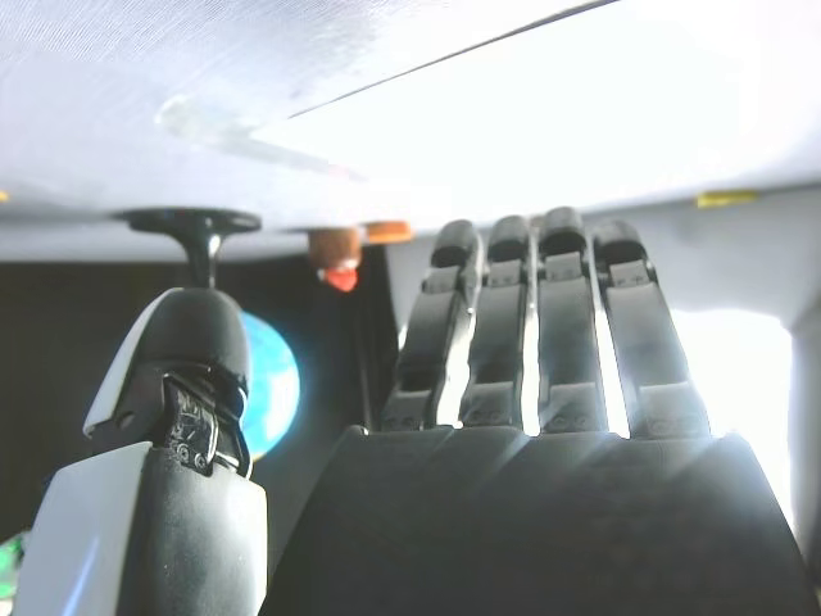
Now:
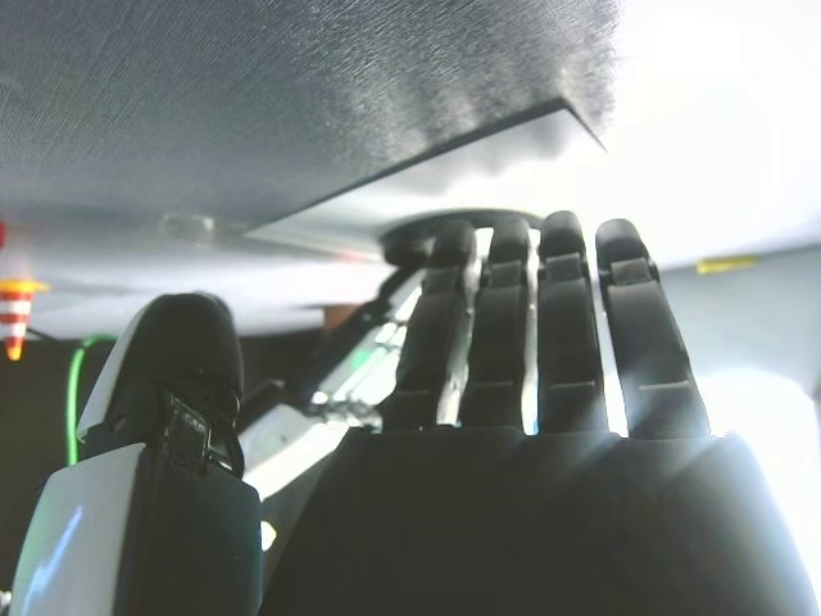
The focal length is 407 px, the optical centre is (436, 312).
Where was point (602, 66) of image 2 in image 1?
out of view
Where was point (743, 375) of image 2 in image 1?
[728, 308]
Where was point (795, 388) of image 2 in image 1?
[776, 323]
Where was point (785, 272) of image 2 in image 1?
[782, 209]
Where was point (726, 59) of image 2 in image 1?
out of view
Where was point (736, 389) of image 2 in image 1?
[720, 321]
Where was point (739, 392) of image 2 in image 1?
[722, 324]
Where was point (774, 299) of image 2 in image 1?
[767, 236]
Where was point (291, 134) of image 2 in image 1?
out of view
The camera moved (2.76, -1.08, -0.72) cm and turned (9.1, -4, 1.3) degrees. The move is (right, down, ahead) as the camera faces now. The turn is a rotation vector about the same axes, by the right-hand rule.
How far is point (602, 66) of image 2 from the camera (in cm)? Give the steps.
In image 1: out of view, so can't triangulate
Estimated depth: about 10.5 cm
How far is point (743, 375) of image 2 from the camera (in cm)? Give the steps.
In image 1: (728, 308)
Lens distortion: too large to triangulate
Estimated depth: about 41.2 cm
